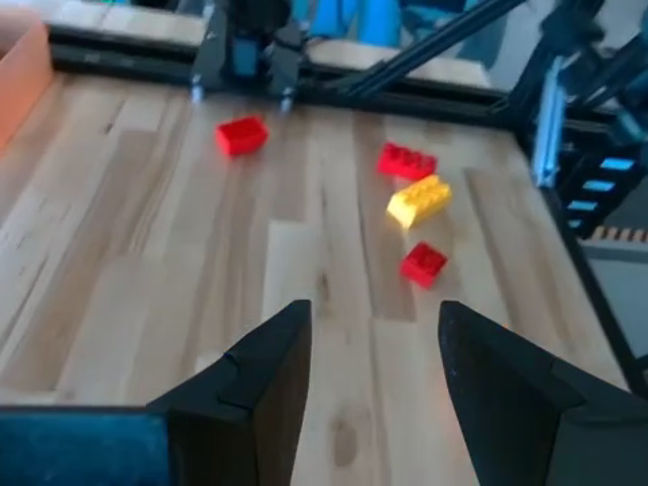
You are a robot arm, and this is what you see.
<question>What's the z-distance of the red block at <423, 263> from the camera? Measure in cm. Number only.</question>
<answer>39.7</answer>
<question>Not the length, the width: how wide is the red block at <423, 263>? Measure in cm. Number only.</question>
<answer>3.1</answer>
